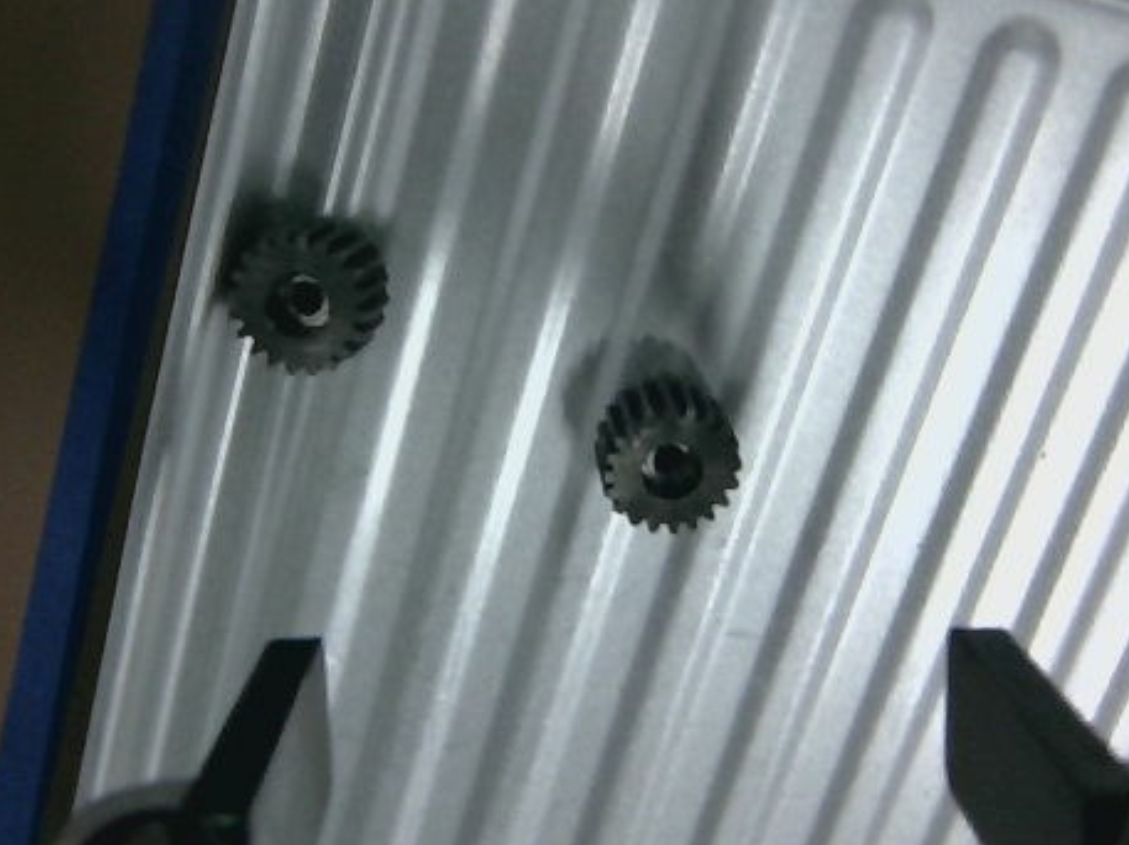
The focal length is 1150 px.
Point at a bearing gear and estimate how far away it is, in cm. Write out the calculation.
Location: (665, 441)
Edges: (633, 389), (698, 520)
Span in the image = sqrt((698 - 633)^2 + (520 - 389)^2) = 146 px
Real span: about 2.2 cm
Depth = focal length * real span / span in the image = 1150 * 2.2 / 146 = 17.3 cm
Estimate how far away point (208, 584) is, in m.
0.19
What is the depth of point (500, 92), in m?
0.17
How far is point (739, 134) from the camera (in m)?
0.17
